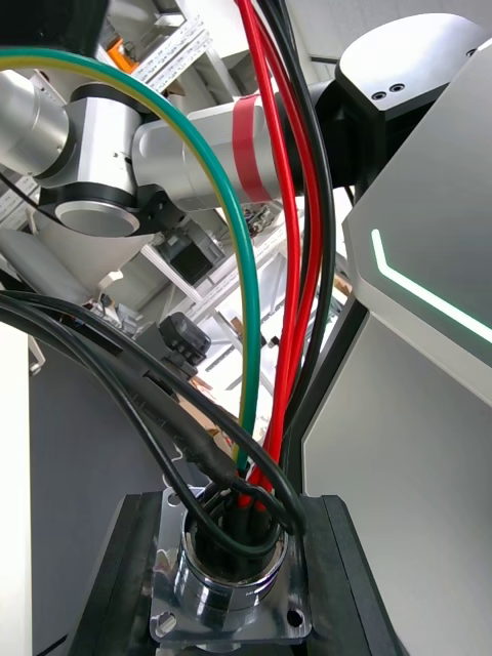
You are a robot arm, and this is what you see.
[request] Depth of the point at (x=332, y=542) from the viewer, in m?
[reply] 0.094 m
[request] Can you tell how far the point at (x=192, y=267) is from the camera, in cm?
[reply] 303.1 cm
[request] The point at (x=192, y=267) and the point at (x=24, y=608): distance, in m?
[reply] 2.722 m
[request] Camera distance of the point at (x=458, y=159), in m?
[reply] 0.163 m
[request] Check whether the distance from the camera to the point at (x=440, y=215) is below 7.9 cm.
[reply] No
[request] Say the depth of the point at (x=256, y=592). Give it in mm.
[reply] 87 mm
